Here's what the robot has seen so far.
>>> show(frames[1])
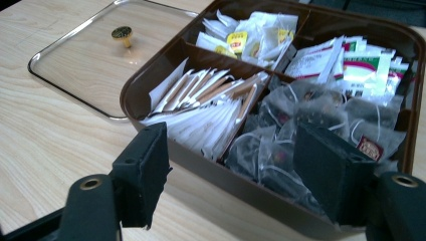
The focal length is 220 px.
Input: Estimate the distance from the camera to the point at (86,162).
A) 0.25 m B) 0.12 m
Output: A
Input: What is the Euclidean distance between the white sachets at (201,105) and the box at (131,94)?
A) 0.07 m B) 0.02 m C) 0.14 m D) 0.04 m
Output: A
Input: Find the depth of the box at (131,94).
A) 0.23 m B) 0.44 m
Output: A
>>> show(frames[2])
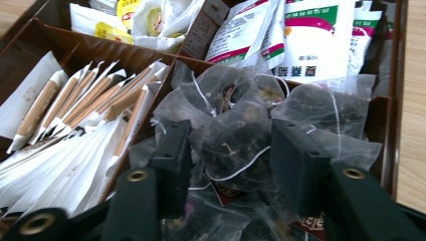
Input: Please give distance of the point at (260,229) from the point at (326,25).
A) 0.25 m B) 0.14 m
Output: B
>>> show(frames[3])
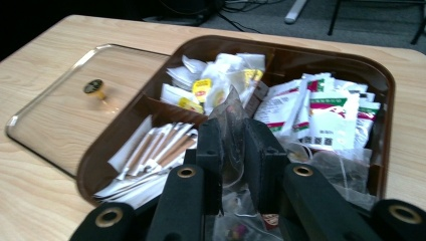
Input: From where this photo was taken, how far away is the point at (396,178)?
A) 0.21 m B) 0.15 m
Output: A
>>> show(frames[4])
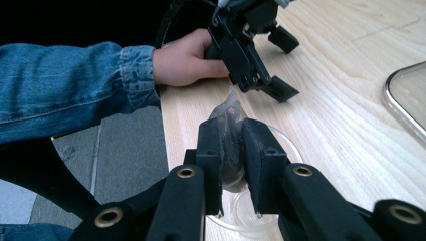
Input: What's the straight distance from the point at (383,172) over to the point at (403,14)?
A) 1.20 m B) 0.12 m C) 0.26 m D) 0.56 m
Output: C
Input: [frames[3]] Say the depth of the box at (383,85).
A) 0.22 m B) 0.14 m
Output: A
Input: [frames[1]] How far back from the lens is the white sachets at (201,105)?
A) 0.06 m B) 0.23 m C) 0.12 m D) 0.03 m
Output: B
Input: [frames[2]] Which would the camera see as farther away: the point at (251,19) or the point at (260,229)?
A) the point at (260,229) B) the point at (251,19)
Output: B
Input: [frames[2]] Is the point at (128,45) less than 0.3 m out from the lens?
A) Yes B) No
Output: A
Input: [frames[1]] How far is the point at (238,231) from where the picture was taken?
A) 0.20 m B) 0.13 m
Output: A
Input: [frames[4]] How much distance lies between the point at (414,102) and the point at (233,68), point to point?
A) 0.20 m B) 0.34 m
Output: A
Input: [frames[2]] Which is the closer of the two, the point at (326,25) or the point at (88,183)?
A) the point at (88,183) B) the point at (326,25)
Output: A
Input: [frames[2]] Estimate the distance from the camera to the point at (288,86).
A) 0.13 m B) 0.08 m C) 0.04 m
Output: A
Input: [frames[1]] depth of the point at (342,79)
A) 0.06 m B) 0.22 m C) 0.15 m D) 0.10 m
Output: B
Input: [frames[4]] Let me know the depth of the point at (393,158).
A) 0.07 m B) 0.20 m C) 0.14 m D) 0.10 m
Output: B
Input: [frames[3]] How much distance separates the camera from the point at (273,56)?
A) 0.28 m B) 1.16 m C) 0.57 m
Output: A
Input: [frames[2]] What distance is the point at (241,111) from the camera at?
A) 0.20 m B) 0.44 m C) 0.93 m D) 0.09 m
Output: D
